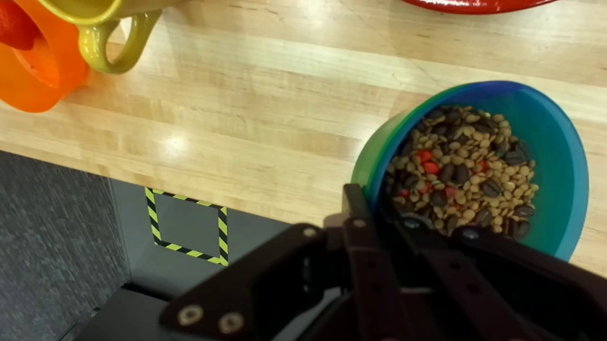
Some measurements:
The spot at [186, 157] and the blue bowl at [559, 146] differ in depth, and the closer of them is the blue bowl at [559, 146].
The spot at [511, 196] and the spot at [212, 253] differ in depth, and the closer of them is the spot at [511, 196].
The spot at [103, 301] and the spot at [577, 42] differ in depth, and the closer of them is the spot at [577, 42].
